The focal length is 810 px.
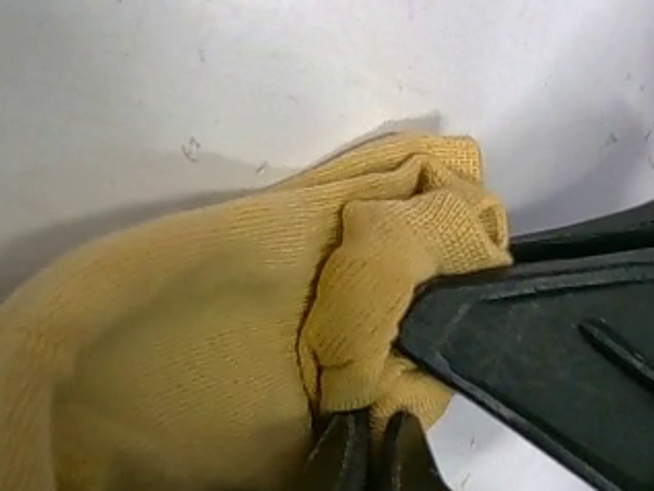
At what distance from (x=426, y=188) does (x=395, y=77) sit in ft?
0.067

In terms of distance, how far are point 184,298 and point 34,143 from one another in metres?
0.030

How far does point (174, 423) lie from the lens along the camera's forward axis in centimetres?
12.3

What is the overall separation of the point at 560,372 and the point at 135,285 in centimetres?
7.7

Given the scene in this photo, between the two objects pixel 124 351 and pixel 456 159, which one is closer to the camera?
pixel 124 351

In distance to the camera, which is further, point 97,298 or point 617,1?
point 617,1

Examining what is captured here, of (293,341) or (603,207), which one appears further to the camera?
(603,207)

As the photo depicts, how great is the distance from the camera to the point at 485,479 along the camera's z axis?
23.8 cm

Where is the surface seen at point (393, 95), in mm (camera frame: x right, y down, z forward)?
(12, -26, 147)

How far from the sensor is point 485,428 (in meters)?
0.226

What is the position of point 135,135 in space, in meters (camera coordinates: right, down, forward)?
(-0.024, -0.014, 0.109)

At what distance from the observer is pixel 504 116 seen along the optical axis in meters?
0.180

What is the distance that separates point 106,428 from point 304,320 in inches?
1.54

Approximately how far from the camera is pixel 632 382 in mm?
143

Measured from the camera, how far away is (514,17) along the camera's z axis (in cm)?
17.0

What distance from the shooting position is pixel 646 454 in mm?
146

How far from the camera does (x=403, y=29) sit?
0.470 feet

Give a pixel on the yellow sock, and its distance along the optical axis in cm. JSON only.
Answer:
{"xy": [133, 376], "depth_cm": 11.5}
